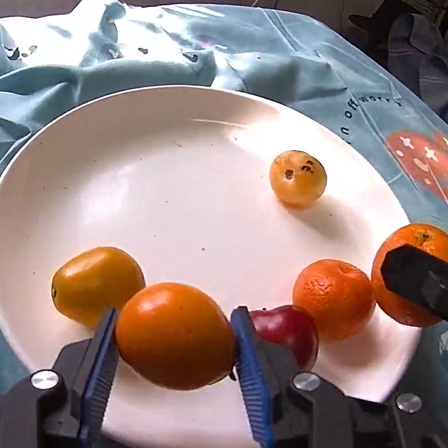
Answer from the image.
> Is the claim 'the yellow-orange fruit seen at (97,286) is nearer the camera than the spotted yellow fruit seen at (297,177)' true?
yes
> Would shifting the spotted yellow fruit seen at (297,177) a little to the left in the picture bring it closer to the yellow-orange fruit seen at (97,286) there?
yes
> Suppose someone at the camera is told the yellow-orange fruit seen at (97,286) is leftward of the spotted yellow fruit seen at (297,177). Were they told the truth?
yes
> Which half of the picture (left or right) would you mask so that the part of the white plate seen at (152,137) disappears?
left
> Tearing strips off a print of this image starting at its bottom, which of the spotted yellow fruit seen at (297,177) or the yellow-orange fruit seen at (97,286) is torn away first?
the yellow-orange fruit
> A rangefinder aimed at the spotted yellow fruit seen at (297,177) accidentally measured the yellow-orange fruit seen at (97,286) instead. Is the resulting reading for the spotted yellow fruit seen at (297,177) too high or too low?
too low
